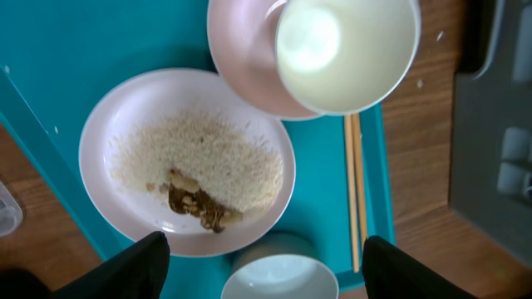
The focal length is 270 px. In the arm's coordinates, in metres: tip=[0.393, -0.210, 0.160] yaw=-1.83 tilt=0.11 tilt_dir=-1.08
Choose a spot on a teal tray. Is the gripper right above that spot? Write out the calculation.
Teal tray: pixel (81, 44)
Going straight down, the gripper lands at: (252, 122)
Error right in the image ≈ -0.133 m
Error up in the image ≈ 0.063 m
Image right, in the arm's axes = (cos(yaw), sin(yaw)) = (cos(-1.83), sin(-1.83)) = (-0.256, -0.967)
Image up, in the arm's axes = (-sin(yaw), cos(yaw)) = (0.967, -0.256)
Move = error right * image right + error up * image up = -0.133 * (-0.256, -0.967) + 0.063 * (0.967, -0.256) = (0.095, 0.112) m
Target = tip + move = (0.393, -0.210) + (0.095, 0.112) = (0.488, -0.098) m
Length of the move = sqrt(0.095^2 + 0.112^2) = 0.147 m
Lined up (within 0.02 m)? 0.147 >= 0.02, so no
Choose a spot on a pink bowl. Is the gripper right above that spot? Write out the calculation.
Pink bowl: pixel (243, 20)
Going straight down, the gripper lands at: (252, 122)
Error right in the image ≈ -0.007 m
Error up in the image ≈ 0.081 m
Image right, in the arm's axes = (cos(yaw), sin(yaw)) = (cos(-1.83), sin(-1.83)) = (-0.256, -0.967)
Image up, in the arm's axes = (-sin(yaw), cos(yaw)) = (0.967, -0.256)
Move = error right * image right + error up * image up = -0.007 * (-0.256, -0.967) + 0.081 * (0.967, -0.256) = (0.080, -0.014) m
Target = tip + move = (0.393, -0.210) + (0.080, -0.014) = (0.473, -0.224) m
Length of the move = sqrt(0.080^2 + (-0.014)^2) = 0.081 m
Lined up (within 0.02 m)? 0.081 >= 0.02, so no
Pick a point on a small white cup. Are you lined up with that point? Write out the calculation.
Small white cup: pixel (347, 40)
Going straight down, the gripper lands at: (252, 122)
Error right in the image ≈ 0.071 m
Error up in the image ≈ 0.068 m
Image right, in the arm's axes = (cos(yaw), sin(yaw)) = (cos(-1.83), sin(-1.83)) = (-0.256, -0.967)
Image up, in the arm's axes = (-sin(yaw), cos(yaw)) = (0.967, -0.256)
Move = error right * image right + error up * image up = 0.071 * (-0.256, -0.967) + 0.068 * (0.967, -0.256) = (0.048, -0.086) m
Target = tip + move = (0.393, -0.210) + (0.048, -0.086) = (0.441, -0.296) m
Length of the move = sqrt(0.048^2 + (-0.086)^2) = 0.098 m
Lined up (within 0.02 m)? 0.098 >= 0.02, so no
